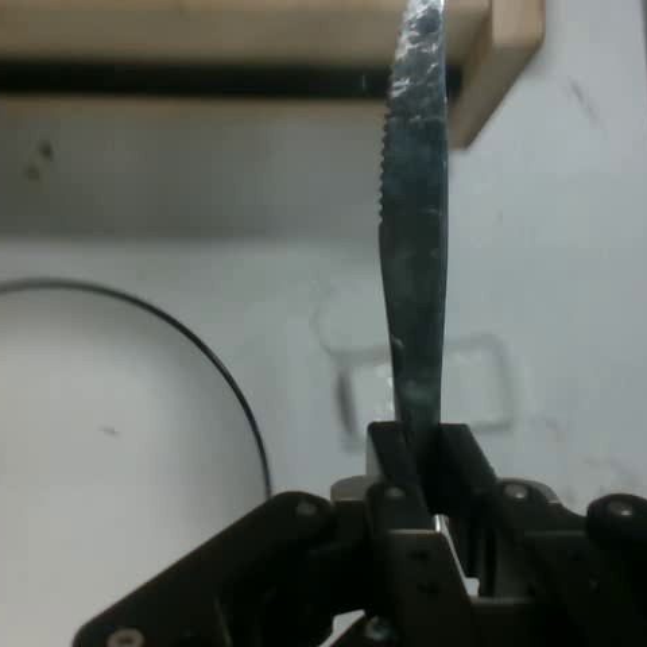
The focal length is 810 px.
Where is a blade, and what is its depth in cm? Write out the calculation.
Position in the image: (414, 182)
Endpoints: (379, 232), (446, 232)
Size in the image = 446 - 379 = 67 px
Actual size ≈ 1.4 cm
Distance from the camera = focal length · actual size / size in the image = 810 · 1.4 / 67 = 16.9 cm
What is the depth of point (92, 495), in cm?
34.2
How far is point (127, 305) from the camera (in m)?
0.345
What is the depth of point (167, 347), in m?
0.347
